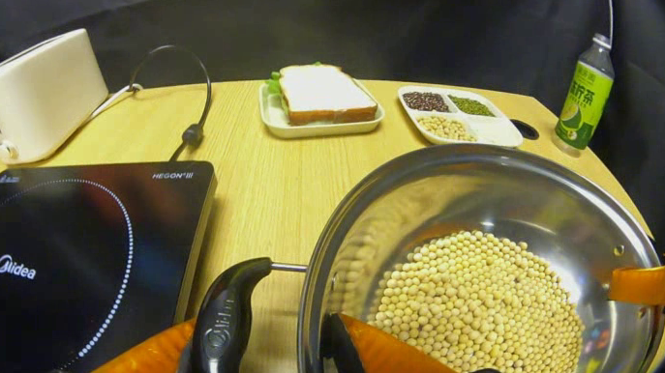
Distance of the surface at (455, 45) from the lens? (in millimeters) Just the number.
535
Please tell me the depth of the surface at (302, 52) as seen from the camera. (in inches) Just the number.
20.2
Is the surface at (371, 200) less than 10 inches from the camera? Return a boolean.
True
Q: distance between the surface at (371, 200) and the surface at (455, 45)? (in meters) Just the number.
0.545
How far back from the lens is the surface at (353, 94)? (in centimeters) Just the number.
34.8
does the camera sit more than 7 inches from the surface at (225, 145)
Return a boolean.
True
